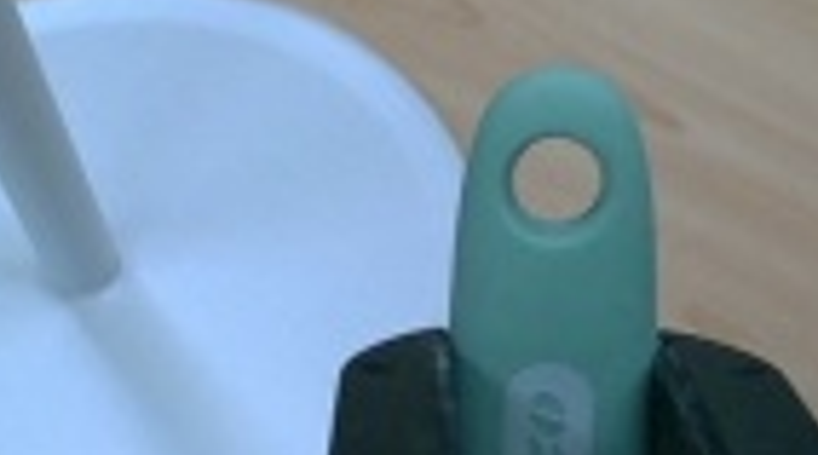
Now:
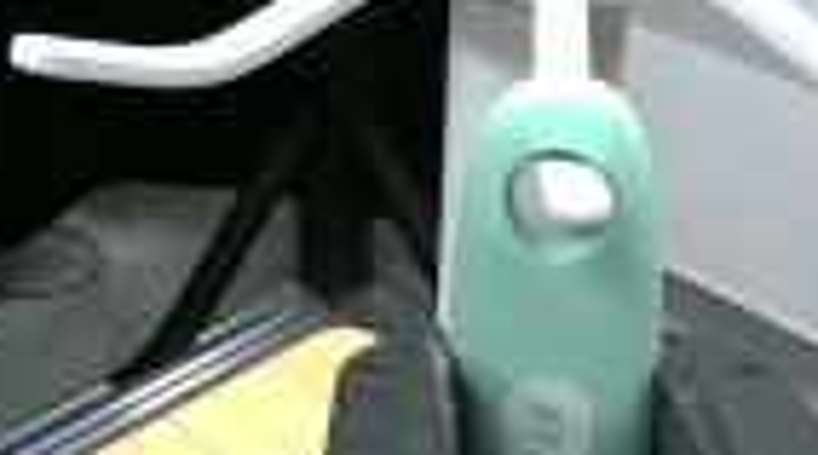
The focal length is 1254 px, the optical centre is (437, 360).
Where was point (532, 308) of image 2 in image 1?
moved
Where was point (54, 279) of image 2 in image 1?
out of view
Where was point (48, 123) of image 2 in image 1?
out of view
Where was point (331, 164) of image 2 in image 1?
out of view
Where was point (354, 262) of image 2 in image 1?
out of view
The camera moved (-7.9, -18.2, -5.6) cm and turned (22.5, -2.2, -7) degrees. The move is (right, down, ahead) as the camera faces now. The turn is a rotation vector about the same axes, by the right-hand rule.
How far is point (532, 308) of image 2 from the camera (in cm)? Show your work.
Match in image 1: it moved, so can't triangulate
Depth by eye ≈ 9.7 cm
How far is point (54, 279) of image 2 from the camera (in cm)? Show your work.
Match in image 1: out of view, so can't triangulate
Depth by eye ≈ 187.9 cm
